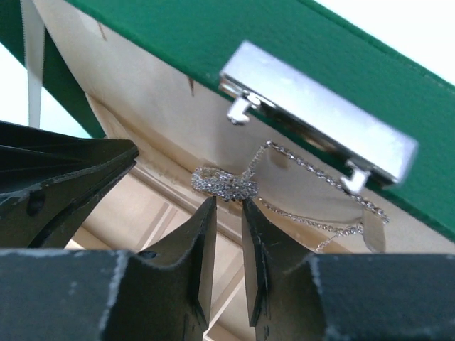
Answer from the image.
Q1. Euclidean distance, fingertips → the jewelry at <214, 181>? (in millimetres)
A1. 10 mm.

